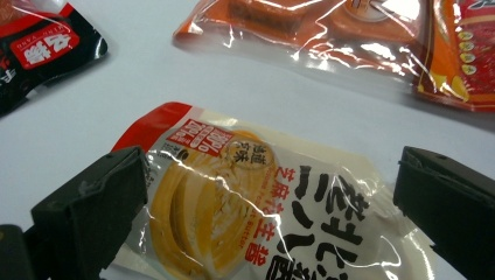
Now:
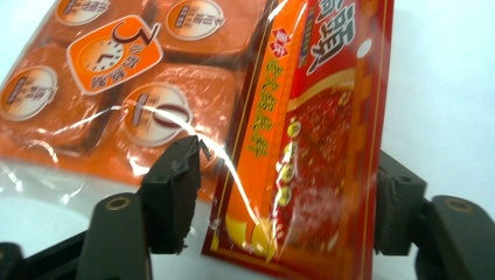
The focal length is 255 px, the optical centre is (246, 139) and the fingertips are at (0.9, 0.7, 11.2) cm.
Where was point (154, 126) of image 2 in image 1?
[370, 10]
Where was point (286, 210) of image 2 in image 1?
[473, 77]
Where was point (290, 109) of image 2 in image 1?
[458, 23]
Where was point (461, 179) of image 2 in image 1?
out of view
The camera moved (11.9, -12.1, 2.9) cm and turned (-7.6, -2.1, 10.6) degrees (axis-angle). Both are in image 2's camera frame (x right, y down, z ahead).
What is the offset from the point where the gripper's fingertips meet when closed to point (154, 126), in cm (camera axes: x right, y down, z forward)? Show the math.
Match in image 1: (370, 10)
Lens distortion: small
Without the rotation = (370, 10) rotated by (7.6, 2.1, -10.6) degrees = (361, -63)
Shift in x = 361 − 154 = 207 px
Pixels from centre = 361 − 246 = 115 px
Depth = (focal length × move right − pixels from centre × move ahead) / shift = (255 × 11.9 − 115 × 2.9) / 207 = (3034.5 − 333.5) / 207 = 2701 / 207 = 13.0 cm
Right of the camera = (x − centre x) × depth / focal length = (154 − 246) × 13.0 / 255 = -4.7 cm
Down from the camera = (y − centre y) × depth / focal length = (126 − 139) × 13.0 / 255 = -0.7 cm
Offset = (right, down, depth) − fingertips = (-4.7, -0.7, 13.0) − (0.9, 0.7, 11.2) = (-5.6, -1.4, 1.8) cm
Between the fingers? no
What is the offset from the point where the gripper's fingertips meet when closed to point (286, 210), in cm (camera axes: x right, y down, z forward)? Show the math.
Match in image 1: (473, 77)
Lens distortion: small
Without the rotation = (473, 77) rotated by (7.6, 2.1, -10.6) degrees = (484, -9)
Shift in y = -9 − 210 = -219 px
Pixels from centre = -9 − 139 = -148 px
Depth = (focal length × move down − pixels from centre × move ahead) / shift = (255 × (-12.1) − (-148) × 2.9) / (-219) = (-3085.5 − (-429.2)) / (-219) = -2656.3 / (-219) = 12.1 cm
Right of the camera = (x − centre x) × depth / focal length = (286 − 246) × 12.1 / 255 = 1.9 cm
Down from the camera = (y − centre y) × depth / focal length = (210 − 139) × 12.1 / 255 = 3.4 cm
Offset = (right, down, depth) − fingertips = (1.9, 3.4, 12.1) − (0.9, 0.7, 11.2) = (1.0, 2.7, 0.9) cm
Between the fingers? no
